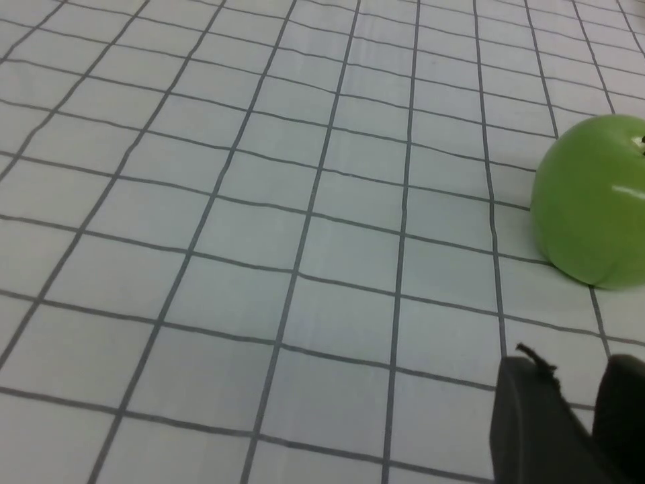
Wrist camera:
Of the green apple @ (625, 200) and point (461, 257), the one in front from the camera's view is the green apple @ (625, 200).
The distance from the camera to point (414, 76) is 0.411 m.
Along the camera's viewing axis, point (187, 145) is 0.319 m out.
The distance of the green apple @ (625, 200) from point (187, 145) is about 0.211 m.
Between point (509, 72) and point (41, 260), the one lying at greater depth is point (509, 72).
